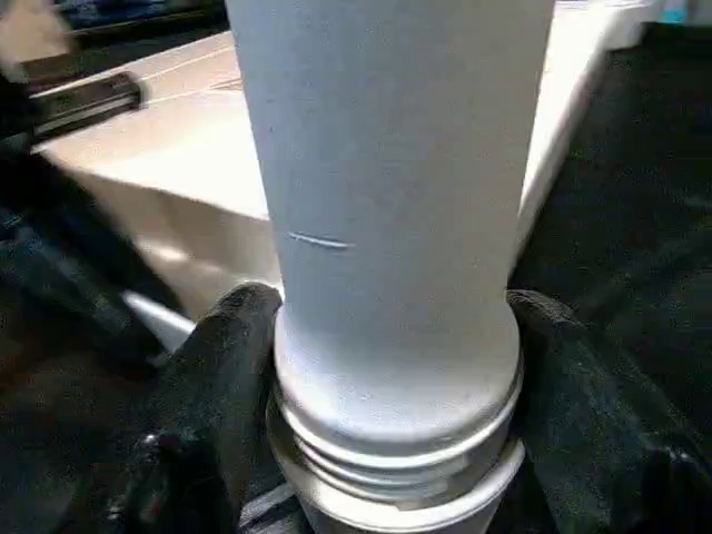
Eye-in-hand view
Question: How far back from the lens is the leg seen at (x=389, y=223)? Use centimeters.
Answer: 5.1

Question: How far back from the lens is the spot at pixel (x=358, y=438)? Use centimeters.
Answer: 6.8

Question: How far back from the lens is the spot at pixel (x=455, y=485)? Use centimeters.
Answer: 7.3

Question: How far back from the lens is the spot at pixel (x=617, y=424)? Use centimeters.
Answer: 5.8

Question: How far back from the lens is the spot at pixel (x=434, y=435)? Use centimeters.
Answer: 6.7

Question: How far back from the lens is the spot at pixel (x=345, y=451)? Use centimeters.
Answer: 7.0

